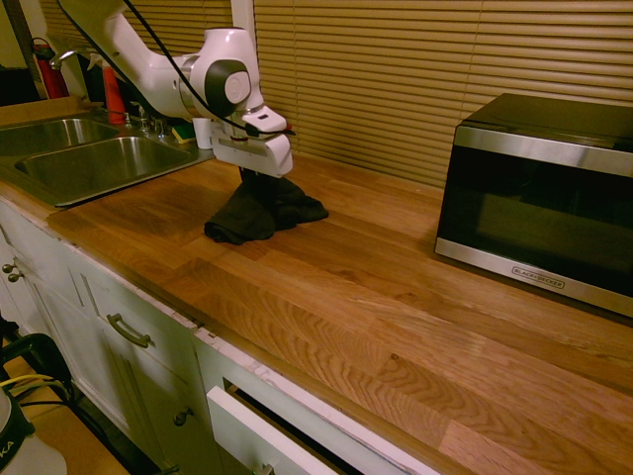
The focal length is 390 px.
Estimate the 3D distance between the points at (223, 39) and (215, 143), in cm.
23.5
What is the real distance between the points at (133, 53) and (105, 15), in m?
0.115
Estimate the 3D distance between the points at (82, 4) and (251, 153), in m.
0.351
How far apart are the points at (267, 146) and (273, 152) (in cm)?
1.5
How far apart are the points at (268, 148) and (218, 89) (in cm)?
14.0
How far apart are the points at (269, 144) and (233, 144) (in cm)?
11.8
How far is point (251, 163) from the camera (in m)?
0.753
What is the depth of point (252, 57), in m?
0.651
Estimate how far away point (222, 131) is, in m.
0.766
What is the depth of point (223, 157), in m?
0.808
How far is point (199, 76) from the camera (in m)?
0.569
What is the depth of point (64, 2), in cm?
44.4
